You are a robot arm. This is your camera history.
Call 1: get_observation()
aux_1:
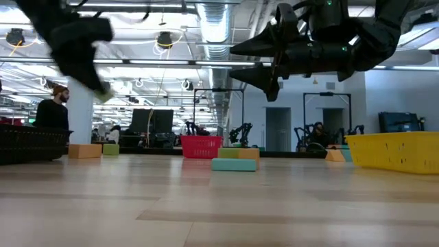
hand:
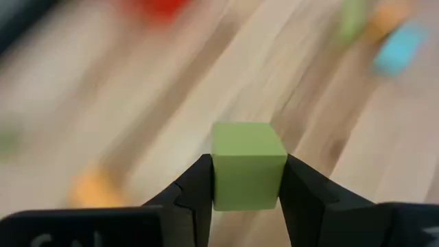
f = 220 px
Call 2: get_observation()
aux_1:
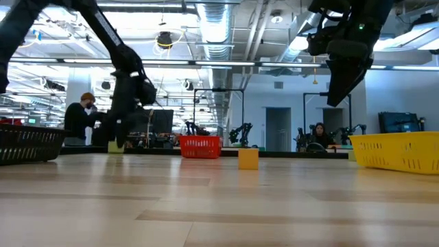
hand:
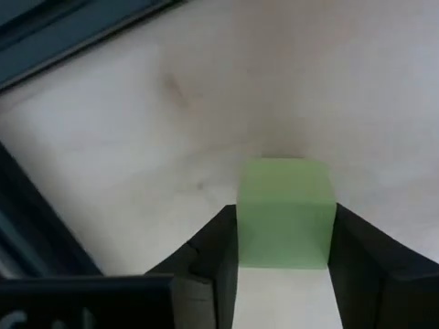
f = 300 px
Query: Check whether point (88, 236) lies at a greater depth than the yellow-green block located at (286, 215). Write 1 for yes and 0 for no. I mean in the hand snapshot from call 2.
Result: 1
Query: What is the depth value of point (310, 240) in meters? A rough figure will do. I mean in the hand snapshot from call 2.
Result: 0.09
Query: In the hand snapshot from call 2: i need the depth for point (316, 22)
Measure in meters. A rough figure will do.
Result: 0.10
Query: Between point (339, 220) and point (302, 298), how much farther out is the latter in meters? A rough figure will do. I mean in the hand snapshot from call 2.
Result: 0.06
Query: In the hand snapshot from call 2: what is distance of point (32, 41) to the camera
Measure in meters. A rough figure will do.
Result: 0.10
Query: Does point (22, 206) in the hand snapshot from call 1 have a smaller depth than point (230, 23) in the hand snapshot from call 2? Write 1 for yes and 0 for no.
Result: 0
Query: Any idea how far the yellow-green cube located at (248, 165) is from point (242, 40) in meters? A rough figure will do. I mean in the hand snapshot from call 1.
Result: 0.22
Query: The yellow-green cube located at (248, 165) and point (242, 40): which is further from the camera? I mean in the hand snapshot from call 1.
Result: point (242, 40)
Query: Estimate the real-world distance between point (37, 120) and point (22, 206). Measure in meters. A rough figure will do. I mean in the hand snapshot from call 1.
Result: 0.09
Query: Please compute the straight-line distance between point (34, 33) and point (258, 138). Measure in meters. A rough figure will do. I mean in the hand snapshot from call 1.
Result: 0.33
